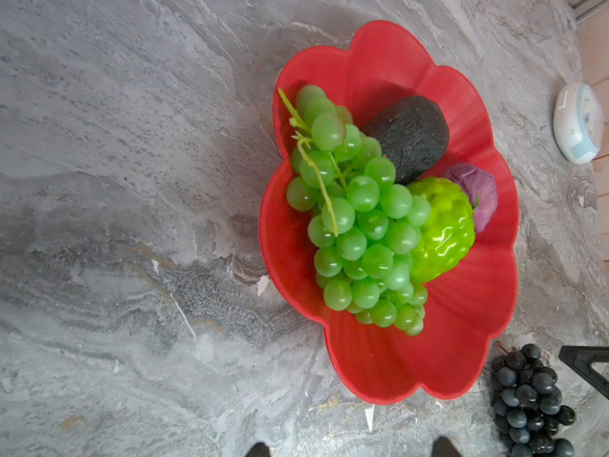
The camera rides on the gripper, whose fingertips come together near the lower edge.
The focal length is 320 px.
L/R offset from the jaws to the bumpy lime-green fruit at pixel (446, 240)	right by 64 mm
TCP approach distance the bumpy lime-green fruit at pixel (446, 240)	137 mm
